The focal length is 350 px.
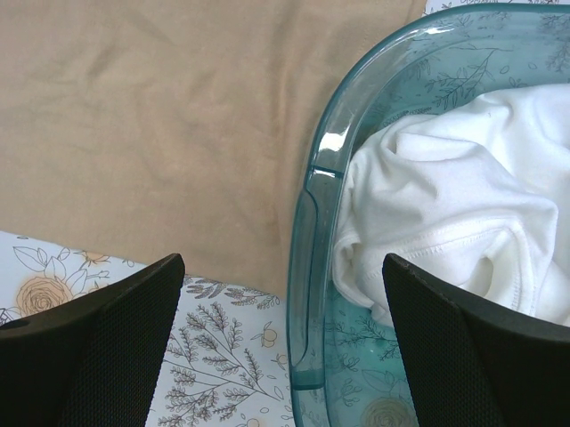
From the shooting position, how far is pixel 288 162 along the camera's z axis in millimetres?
234

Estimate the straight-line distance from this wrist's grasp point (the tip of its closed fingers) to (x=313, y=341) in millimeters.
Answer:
43

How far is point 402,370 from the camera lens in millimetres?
250

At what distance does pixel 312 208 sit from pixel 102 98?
0.17m

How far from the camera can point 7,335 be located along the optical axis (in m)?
0.06

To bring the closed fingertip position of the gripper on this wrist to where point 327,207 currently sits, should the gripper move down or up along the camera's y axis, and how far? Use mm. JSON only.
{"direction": "up", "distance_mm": 23}

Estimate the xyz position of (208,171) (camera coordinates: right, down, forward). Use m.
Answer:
(-0.051, -0.031, 0.235)

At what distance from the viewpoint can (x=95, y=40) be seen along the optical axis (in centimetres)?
22.7

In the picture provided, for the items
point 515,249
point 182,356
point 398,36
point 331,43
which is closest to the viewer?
point 398,36

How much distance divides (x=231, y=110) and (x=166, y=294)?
0.14 metres

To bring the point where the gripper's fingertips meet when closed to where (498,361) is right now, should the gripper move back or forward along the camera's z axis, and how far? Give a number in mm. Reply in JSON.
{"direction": "back", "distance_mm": 81}

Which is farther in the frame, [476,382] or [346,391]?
[346,391]

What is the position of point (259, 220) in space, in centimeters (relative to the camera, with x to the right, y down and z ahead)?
(-1.7, 0.2, 23.8)

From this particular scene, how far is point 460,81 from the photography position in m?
0.23

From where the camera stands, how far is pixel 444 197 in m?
0.15

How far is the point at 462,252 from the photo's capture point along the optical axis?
164mm

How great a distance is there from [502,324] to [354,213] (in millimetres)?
118

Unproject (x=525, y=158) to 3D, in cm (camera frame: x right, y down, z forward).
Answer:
(13.3, -3.2, 19.1)

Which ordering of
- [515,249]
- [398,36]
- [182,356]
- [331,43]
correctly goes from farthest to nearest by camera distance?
1. [182,356]
2. [331,43]
3. [515,249]
4. [398,36]

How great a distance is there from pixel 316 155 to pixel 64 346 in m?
0.11

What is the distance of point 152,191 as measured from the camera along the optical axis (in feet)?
0.78

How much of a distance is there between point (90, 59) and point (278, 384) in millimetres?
258

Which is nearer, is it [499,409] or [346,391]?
[499,409]

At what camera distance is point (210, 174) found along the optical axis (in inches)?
9.26

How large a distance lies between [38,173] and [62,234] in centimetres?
4.4

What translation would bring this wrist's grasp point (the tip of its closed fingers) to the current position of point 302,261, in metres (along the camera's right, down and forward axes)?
(0.009, 0.001, 0.013)

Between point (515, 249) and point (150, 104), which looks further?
point (150, 104)
